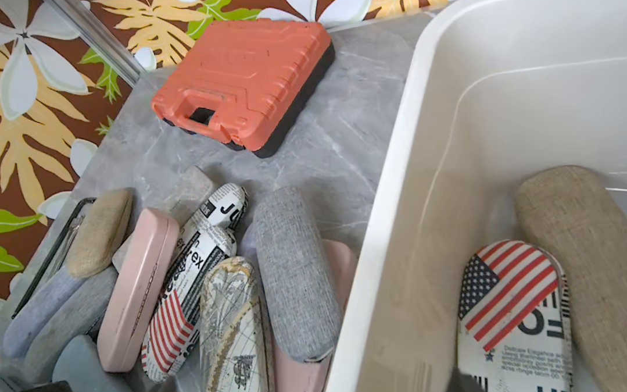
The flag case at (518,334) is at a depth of 25.4 cm.
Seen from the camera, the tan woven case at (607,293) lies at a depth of 25.4 cm.
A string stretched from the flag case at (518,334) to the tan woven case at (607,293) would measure 6.1 cm.
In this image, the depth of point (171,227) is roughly 42.4 cm.
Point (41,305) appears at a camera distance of 52.1 cm.
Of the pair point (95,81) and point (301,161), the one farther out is point (95,81).
